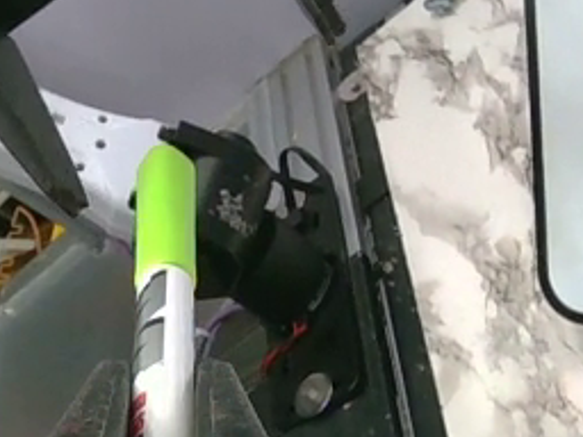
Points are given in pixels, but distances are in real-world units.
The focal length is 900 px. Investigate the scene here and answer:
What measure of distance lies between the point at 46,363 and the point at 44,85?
0.269m

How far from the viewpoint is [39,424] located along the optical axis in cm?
79.9

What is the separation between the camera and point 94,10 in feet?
2.540

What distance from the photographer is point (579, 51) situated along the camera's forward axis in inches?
16.73

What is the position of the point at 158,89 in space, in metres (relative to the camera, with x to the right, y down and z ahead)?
(-0.127, -0.120, 0.840)

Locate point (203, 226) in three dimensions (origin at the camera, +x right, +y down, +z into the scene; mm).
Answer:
(-51, 5, 515)

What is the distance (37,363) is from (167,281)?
77.5 centimetres

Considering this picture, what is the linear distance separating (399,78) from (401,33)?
5.1cm

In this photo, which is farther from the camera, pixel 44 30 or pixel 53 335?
pixel 53 335

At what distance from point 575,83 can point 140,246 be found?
0.315 metres

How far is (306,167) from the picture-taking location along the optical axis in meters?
0.709

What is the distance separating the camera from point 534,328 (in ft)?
1.546

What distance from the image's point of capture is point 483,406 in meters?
0.467

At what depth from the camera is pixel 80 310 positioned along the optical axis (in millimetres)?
868

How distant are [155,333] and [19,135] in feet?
0.277

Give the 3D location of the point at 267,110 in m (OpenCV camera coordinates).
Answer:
(-0.023, -0.096, 0.806)

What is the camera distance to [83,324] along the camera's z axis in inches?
33.42

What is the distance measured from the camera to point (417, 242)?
57.1cm

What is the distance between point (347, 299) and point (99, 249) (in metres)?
0.373
